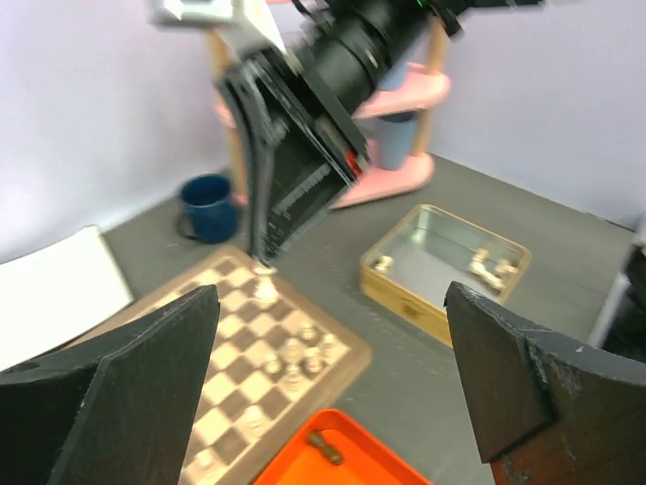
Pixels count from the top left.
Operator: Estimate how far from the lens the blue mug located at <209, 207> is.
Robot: About 60.3 cm from the camera.
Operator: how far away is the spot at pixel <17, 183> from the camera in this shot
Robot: The camera is 58.3 cm from the spot at pixel <17, 183>.
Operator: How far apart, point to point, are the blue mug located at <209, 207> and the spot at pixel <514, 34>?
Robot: Roughly 61.2 cm in a straight line.
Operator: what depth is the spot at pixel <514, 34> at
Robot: 69.8 cm or so.
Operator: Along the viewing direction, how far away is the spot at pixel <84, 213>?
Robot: 67.8 cm or so.
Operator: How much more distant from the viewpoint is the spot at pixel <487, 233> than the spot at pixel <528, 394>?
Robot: by 52.0 cm
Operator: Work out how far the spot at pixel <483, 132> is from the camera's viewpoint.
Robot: Looks like 82.7 cm.
